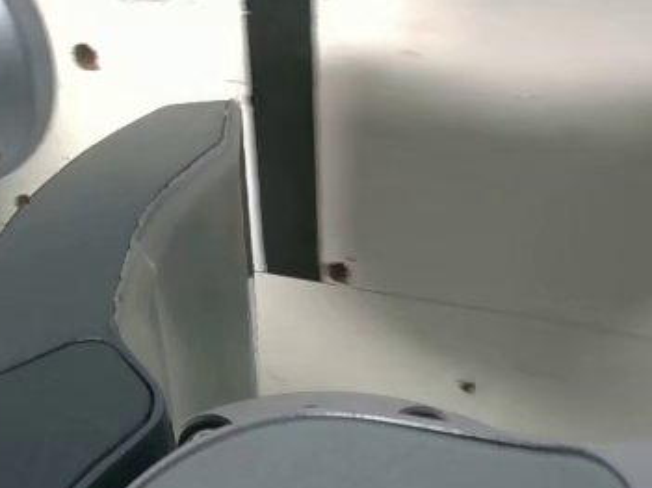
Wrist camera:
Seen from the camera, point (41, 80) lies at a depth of 211 millimetres.
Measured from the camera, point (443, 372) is 251 millimetres away.
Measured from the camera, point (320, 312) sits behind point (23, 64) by 45 millimetres.
